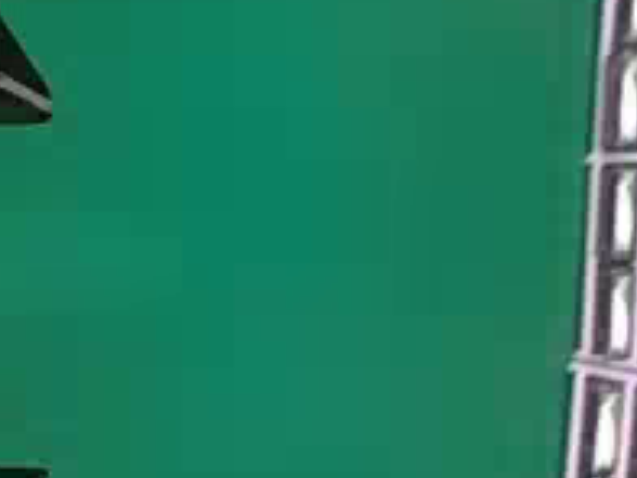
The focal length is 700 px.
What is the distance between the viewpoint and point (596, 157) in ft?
1.813

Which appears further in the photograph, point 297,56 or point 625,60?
point 625,60

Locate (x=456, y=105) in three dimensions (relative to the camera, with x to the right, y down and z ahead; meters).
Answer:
(0.094, -0.089, 0.477)

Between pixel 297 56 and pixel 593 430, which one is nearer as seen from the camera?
pixel 297 56

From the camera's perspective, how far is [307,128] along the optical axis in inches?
16.58

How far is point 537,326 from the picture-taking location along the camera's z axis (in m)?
0.539

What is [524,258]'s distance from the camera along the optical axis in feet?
1.730

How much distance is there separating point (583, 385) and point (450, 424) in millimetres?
132

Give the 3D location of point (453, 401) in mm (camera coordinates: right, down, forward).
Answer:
(98, 118, 498)

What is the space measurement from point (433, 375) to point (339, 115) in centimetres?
19.1

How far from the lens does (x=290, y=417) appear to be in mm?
429

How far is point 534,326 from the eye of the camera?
1.763 feet

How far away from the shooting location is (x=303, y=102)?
1.374 feet

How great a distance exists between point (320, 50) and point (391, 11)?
0.058 m

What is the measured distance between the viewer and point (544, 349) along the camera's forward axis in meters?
0.544

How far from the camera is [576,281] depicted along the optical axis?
21.99 inches

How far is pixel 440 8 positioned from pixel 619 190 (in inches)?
7.97

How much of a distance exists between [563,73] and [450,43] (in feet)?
0.387

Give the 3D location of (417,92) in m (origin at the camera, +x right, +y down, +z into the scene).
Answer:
(0.065, -0.094, 0.460)

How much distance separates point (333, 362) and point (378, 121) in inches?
6.07
